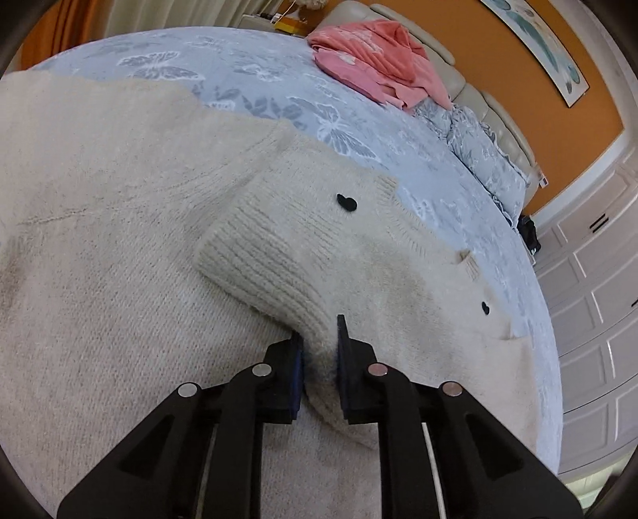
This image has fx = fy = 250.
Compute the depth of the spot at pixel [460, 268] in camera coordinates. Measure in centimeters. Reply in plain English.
The spot at pixel [460, 268] sits 26.0 cm from the camera.
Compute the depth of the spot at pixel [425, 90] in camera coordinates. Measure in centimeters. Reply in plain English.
The distance between the lens and the spot at pixel [425, 90] is 83.8 cm.
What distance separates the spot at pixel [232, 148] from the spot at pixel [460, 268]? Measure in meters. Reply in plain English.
The spot at pixel [460, 268] lies at a distance from the spot at pixel [232, 148] of about 0.271 m.
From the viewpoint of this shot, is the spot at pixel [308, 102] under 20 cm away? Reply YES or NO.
NO
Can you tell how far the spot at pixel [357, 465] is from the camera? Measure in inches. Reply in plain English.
The depth of the spot at pixel [357, 465] is 3.9 in.
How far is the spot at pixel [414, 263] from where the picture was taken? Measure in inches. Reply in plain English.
The spot at pixel [414, 263] sits 8.0 in from the camera.
